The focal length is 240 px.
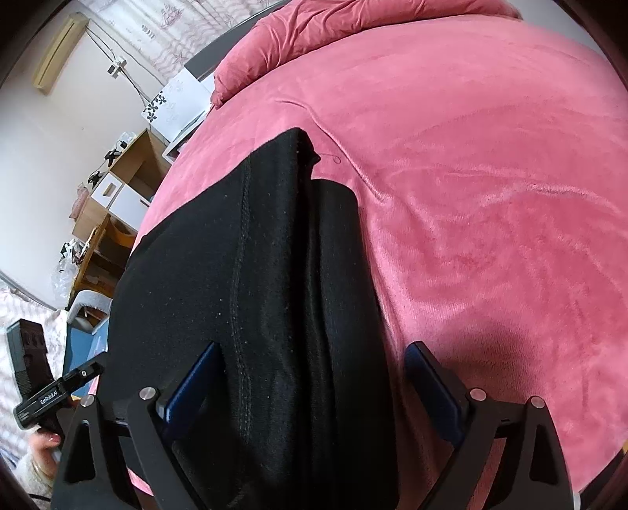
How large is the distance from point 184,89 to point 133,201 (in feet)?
3.066

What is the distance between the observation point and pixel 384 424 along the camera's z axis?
0.088 metres

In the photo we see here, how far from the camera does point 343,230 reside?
0.140m

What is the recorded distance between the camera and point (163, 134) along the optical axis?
1494 millimetres

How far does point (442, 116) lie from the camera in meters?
0.166

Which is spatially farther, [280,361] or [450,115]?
[450,115]

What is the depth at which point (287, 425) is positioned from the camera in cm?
9.1

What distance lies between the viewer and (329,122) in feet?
0.804

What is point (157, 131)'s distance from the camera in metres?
1.537

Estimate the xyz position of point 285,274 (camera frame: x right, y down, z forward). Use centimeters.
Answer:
(-1.4, 0.0, 12.2)

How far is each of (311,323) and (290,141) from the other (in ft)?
0.422

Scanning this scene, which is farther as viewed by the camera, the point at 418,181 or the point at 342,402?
the point at 418,181

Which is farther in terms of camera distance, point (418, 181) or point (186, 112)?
point (186, 112)

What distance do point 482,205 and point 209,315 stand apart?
18.2cm

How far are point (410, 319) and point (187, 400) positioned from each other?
0.111m

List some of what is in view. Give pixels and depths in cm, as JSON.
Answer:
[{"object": "pants", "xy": [251, 283], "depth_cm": 12.7}]

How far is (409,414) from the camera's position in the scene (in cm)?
9.1

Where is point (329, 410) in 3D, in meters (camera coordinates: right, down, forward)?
(0.007, 0.060, 0.095)
